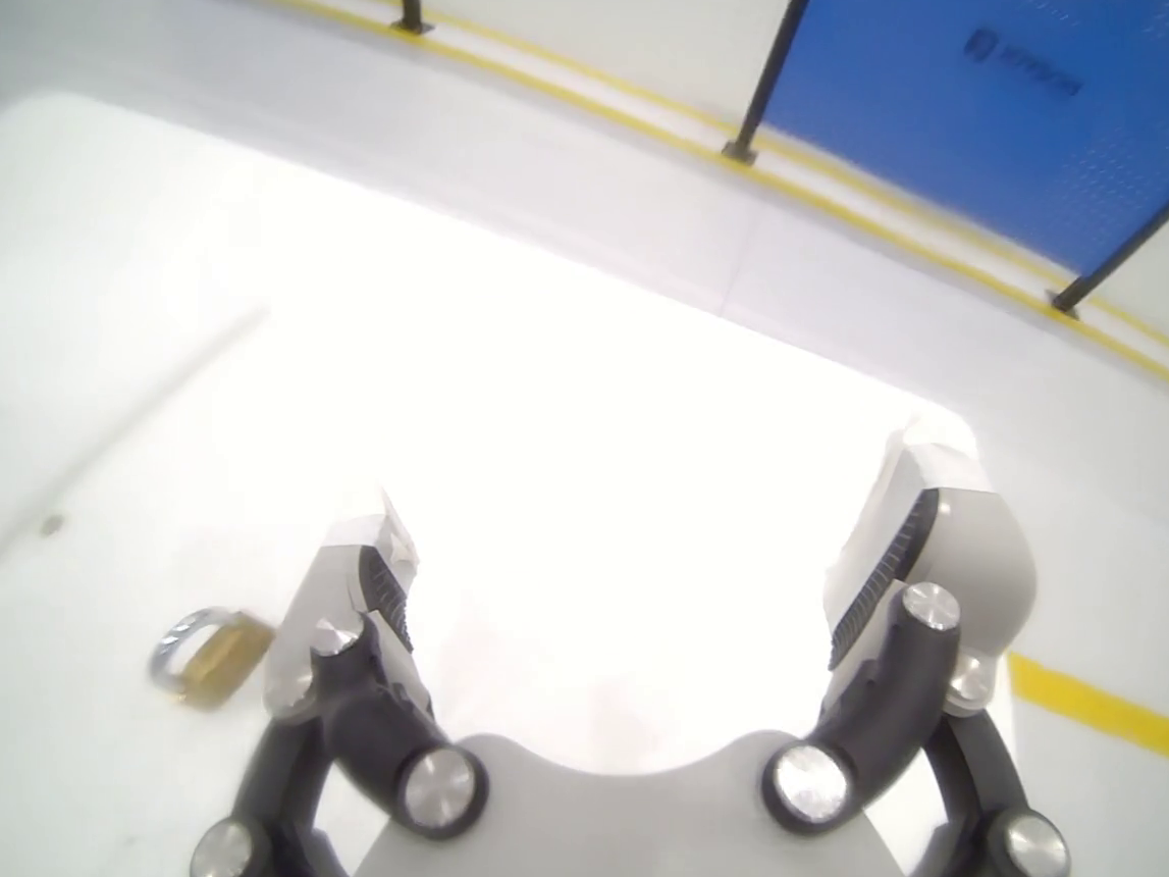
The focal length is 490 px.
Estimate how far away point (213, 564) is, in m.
0.250
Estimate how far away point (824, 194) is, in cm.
190.7
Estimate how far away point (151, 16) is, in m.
1.626
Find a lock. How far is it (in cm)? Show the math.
Pixel: (228, 656)
Endpoints: (177, 695), (237, 612)
Size in the image = sqrt((237 - 177)^2 + (695 - 612)^2) = 102 px
Physical size ≈ 4.1 cm
Depth = focal length * physical size / size in the image = 490 * 4.1 / 102 = 19.7 cm
